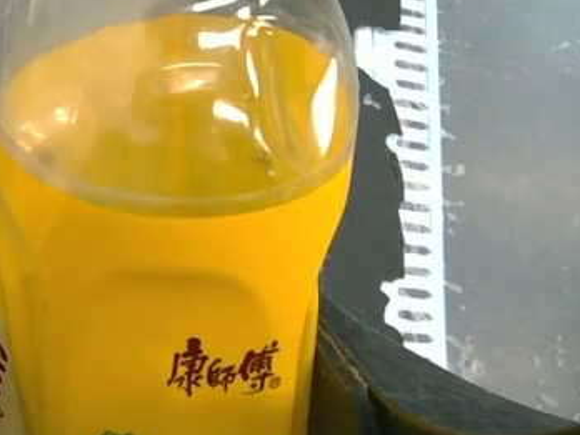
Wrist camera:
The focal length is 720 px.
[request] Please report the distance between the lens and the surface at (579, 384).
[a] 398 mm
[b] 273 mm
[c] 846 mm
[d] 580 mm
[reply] a
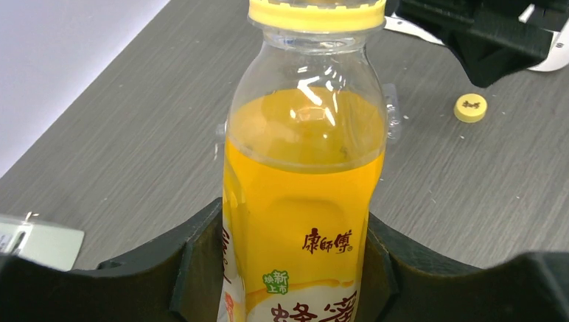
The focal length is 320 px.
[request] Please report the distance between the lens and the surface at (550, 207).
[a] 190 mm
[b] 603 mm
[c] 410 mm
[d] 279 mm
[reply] d
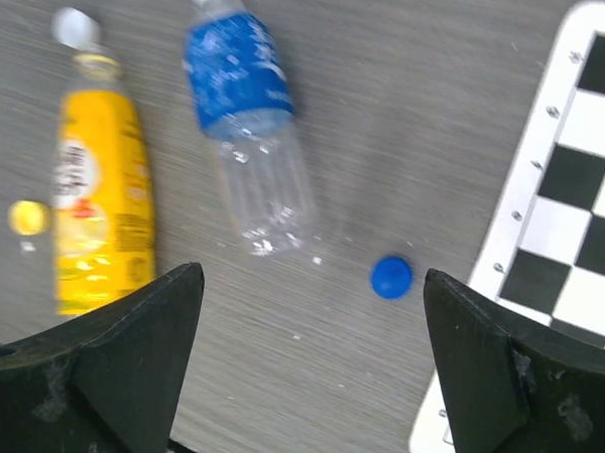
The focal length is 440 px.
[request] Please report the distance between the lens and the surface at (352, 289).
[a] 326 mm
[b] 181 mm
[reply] a
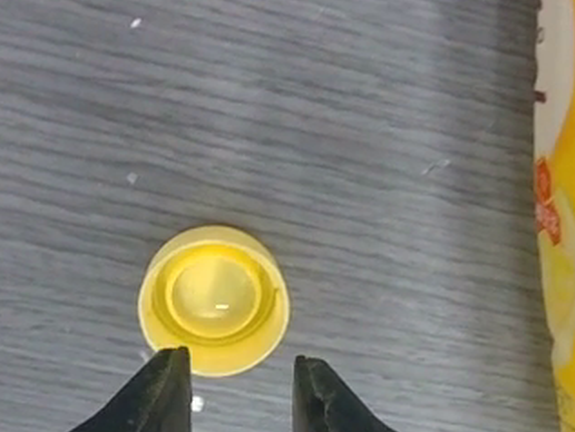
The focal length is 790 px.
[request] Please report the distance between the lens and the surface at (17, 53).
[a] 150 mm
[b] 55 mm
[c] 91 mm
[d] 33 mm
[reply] a
